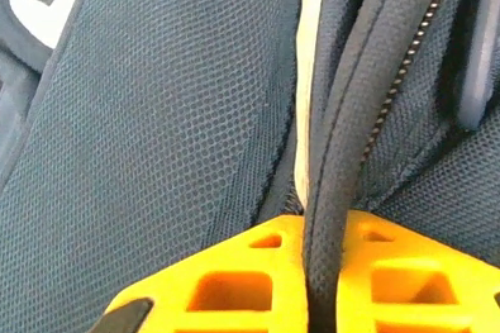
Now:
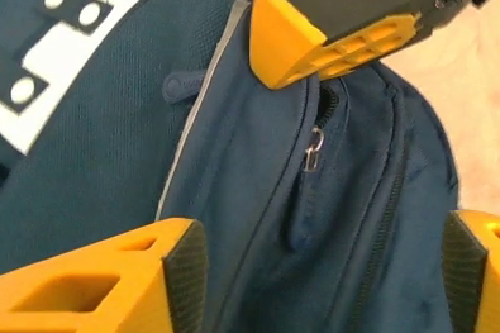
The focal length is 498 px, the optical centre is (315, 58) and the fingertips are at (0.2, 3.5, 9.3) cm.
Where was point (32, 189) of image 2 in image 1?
[68, 93]
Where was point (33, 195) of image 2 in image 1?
[70, 101]
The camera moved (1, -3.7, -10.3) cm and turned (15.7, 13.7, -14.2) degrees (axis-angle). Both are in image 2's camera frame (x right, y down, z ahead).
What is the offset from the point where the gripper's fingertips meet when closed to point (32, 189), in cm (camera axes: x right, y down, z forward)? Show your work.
In image 1: (68, 93)
Lens distortion: small
Without the rotation = (68, 93) rotated by (-15.7, -13.7, 14.2) degrees = (-141, 160)
Disparity in x = -141 - 32 = -173 px
Pixels from centre = -141 - 315 = -456 px
Depth = (focal length * move right - pixels from centre * move ahead) / disparity = (498 * 1 - (-456) * (-10.3)) / (-173) = (498 - 4696.8) / (-173) = -4198.8 / (-173) = 24.3 cm
Right of the camera ≈ -14.0 cm
Down from the camera ≈ 6.5 cm
From the fingertips = (right, down, depth) - fingertips = (-14.0, 6.5, 24.3) - (0.2, 3.5, 9.3) = (-14.2, 3.0, 15.0) cm
Would closing now pinch that exact spot? no
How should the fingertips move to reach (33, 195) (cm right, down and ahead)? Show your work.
In image 1: (70, 101)
Lens distortion: small
Without the rotation = (70, 101) rotated by (-15.7, -13.7, 14.2) degrees = (-143, 170)
Disparity in x = -143 - 33 = -176 px
Pixels from centre = -143 - 315 = -458 px
Depth = (focal length * move right - pixels from centre * move ahead) / disparity = (498 * 1 - (-458) * (-10.3)) / (-176) = (498 - 4717.4) / (-176) = -4219.4 / (-176) = 24.0 cm
Right of the camera ≈ -13.8 cm
Down from the camera ≈ 6.7 cm
From the fingertips = (right, down, depth) - fingertips = (-13.8, 6.7, 24.0) - (0.2, 3.5, 9.3) = (-14.0, 3.2, 14.7) cm
Would closing now pinch that exact spot? no
